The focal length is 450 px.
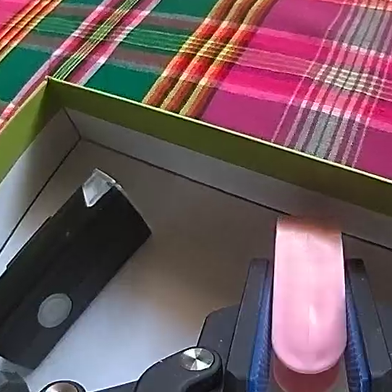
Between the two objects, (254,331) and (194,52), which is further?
(194,52)

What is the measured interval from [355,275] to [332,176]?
2.7 cm

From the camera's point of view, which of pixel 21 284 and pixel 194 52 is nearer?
pixel 21 284

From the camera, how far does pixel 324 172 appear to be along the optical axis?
11.5cm

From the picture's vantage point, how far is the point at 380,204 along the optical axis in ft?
0.368

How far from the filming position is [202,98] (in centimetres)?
18.3

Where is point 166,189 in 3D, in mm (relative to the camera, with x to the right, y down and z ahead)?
(-11, -2, 161)

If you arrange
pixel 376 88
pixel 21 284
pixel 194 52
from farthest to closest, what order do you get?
pixel 194 52, pixel 376 88, pixel 21 284

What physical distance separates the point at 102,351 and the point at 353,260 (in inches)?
3.27

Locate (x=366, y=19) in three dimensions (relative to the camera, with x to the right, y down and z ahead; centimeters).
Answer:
(8.0, -8.6, 19.2)

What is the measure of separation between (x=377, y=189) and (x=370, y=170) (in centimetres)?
4.2

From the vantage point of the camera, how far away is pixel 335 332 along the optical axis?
0.098 m

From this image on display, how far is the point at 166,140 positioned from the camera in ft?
0.479

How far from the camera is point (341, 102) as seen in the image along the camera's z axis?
16.7cm

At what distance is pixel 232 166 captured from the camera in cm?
13.7

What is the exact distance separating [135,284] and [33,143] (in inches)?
2.62

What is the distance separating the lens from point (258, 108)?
173 millimetres

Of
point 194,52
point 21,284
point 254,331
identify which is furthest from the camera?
point 194,52

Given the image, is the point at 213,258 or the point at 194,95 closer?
the point at 213,258

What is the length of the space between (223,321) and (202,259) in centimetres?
4.7

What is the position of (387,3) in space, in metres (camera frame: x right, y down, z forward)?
(0.094, -0.099, 0.196)

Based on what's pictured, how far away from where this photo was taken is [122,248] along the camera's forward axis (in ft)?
0.473

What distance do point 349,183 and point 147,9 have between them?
0.170 m
